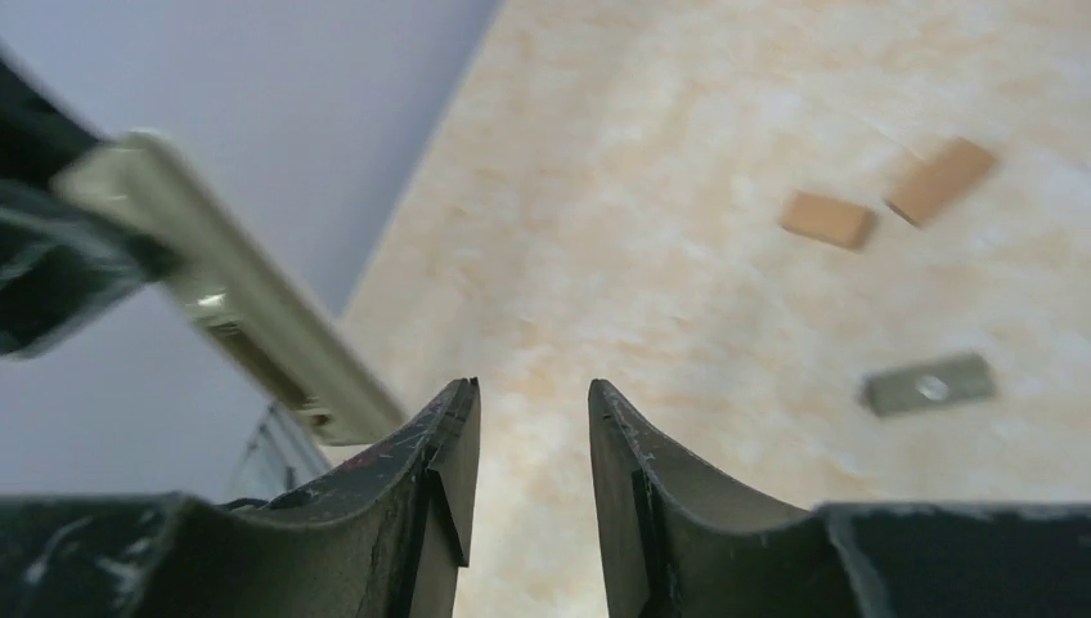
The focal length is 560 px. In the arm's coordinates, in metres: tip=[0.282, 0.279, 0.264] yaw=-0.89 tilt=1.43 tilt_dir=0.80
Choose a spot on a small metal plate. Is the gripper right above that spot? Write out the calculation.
Small metal plate: pixel (933, 385)
Going straight down, the gripper lands at: (803, 515)
Gap right in the picture: about 0.082 m
Gap up in the picture: about 0.057 m
Picture right, in the arm's axes = (cos(yaw), sin(yaw)) = (cos(-0.89), sin(-0.89)) = (0.629, -0.777)
Picture up, in the arm's axes = (-sin(yaw), cos(yaw)) = (0.777, 0.629)
Move = gap right * picture right + gap up * picture up = 0.082 * (0.629, -0.777) + 0.057 * (0.777, 0.629) = (0.096, -0.028) m
Goal = tip + move = (0.282, 0.279) + (0.096, -0.028) = (0.378, 0.251) m
Distance to move = sqrt(0.096^2 + (-0.028)^2) = 0.100 m
Lined up (within 0.02 m)? 0.100 >= 0.02, so no
